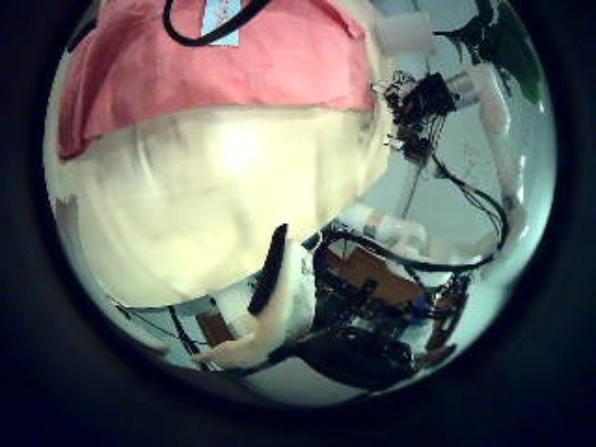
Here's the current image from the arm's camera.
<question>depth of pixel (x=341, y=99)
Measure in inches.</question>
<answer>roughly 11.0 in</answer>
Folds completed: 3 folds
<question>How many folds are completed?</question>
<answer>3 folds</answer>
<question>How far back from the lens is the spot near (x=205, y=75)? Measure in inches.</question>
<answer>roughly 4.3 in</answer>
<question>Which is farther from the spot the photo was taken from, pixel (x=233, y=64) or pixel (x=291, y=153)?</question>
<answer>pixel (x=291, y=153)</answer>
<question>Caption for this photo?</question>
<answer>Fisheye view of pink cloth and robot arm</answer>
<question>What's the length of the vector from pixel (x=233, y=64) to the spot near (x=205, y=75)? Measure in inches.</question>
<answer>roughly 1.3 in</answer>
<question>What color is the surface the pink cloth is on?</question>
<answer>Cream</answer>
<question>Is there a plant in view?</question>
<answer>Yes</answer>
